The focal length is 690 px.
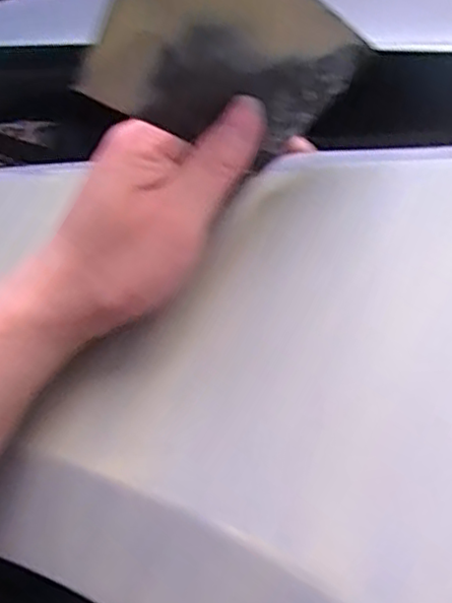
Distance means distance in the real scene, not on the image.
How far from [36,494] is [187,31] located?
8.03 inches

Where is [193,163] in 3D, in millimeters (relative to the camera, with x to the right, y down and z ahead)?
(-13, -54, 270)

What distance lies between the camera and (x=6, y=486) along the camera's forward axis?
31.0 cm

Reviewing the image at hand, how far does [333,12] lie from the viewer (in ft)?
0.87

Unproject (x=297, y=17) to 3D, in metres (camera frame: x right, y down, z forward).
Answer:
(0.027, -0.107, 0.259)

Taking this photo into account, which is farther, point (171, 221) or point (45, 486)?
point (45, 486)

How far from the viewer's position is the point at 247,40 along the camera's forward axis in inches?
10.06

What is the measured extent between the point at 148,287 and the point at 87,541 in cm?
11.3

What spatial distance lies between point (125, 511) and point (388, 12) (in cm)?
22.8

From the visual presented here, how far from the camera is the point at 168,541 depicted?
0.930 feet

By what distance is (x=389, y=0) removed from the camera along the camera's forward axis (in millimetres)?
272

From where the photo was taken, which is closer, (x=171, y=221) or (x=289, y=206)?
(x=171, y=221)

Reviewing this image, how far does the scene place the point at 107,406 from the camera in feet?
0.97

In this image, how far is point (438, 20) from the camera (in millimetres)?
281

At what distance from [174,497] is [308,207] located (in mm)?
132

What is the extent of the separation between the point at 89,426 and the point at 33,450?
0.03 meters

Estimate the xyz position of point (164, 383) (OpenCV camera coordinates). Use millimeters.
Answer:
(-26, 34, 290)

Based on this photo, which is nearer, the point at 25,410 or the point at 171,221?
the point at 171,221

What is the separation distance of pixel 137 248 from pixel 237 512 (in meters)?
0.11

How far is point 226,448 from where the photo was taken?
28.0 centimetres

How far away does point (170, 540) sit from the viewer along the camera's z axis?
284 mm
